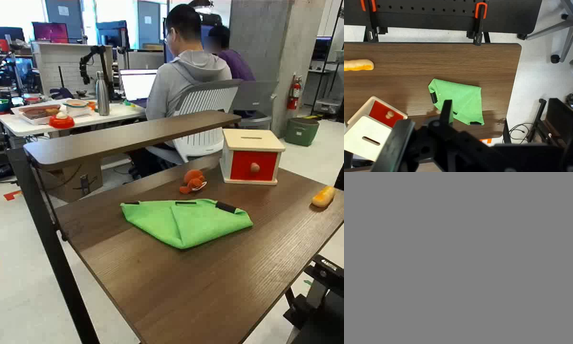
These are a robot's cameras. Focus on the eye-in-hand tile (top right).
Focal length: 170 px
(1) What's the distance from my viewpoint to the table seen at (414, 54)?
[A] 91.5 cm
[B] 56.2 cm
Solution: B
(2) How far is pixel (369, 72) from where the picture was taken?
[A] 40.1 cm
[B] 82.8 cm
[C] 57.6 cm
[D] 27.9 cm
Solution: C
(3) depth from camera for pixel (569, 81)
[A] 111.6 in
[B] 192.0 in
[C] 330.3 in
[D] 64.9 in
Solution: D
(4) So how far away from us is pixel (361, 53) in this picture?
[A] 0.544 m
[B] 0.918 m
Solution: A
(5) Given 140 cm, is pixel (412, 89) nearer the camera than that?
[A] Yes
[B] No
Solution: A
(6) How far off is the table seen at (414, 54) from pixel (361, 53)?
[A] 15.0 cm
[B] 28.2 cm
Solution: A
